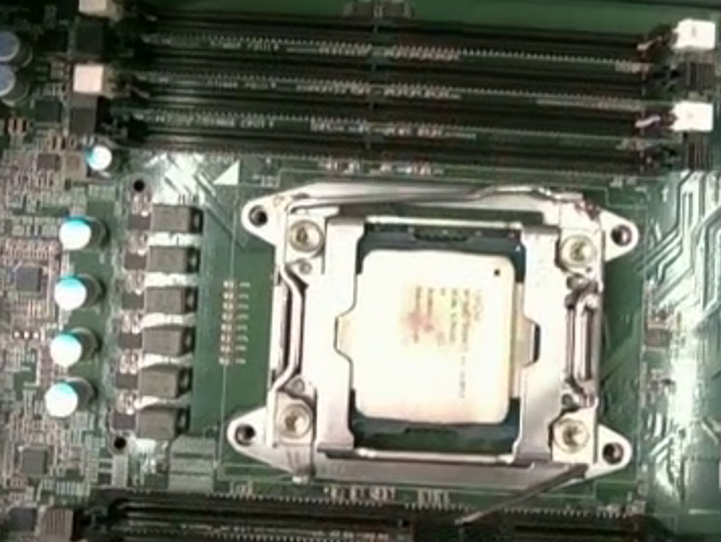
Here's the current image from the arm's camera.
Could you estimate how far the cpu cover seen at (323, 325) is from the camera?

Approximately 20.3cm

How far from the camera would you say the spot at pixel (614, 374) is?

Approximately 20.7cm

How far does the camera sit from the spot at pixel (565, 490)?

Approximately 20.7cm

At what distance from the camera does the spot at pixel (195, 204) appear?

Approximately 21.0cm

